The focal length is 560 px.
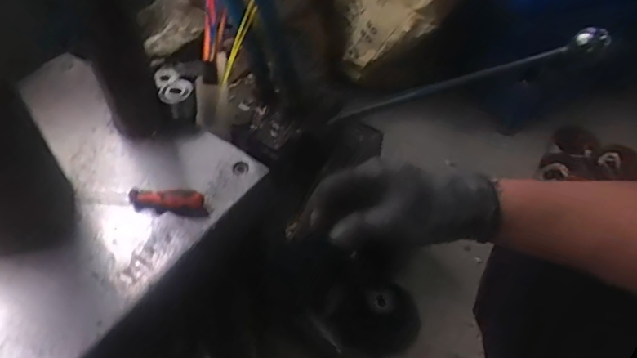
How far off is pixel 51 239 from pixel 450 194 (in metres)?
0.400

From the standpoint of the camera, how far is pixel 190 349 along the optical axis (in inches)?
35.18

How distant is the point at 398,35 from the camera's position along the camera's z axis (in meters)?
1.200

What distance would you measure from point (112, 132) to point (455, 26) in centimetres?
72.5

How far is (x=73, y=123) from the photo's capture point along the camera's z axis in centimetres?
70.7

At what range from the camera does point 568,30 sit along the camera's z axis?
1.211 meters

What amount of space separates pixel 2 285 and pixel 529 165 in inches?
40.20

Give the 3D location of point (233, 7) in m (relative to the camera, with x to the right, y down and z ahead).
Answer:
(-0.117, -0.234, 0.758)

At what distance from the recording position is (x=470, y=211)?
44.8 centimetres

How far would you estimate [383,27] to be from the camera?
1.245m

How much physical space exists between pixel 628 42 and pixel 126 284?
50.69 inches

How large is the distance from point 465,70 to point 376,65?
0.201 metres

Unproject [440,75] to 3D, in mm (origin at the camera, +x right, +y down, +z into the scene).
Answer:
(278, -235, 1266)

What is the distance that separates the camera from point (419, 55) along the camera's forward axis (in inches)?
47.57

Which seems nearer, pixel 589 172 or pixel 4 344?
pixel 4 344

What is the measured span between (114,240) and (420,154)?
80.1 cm

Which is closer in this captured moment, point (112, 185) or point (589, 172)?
point (112, 185)

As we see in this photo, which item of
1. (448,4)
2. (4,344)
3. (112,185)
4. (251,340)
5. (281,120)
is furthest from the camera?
(448,4)

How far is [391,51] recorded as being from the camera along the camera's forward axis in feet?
3.957

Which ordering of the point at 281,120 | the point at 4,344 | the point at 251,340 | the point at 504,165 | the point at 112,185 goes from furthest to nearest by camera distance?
the point at 504,165 → the point at 251,340 → the point at 281,120 → the point at 112,185 → the point at 4,344

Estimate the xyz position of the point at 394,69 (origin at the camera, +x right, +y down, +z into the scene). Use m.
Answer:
(0.172, -0.248, 1.265)

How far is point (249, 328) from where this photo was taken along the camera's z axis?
93.5cm

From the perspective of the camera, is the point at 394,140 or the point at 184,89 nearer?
the point at 184,89
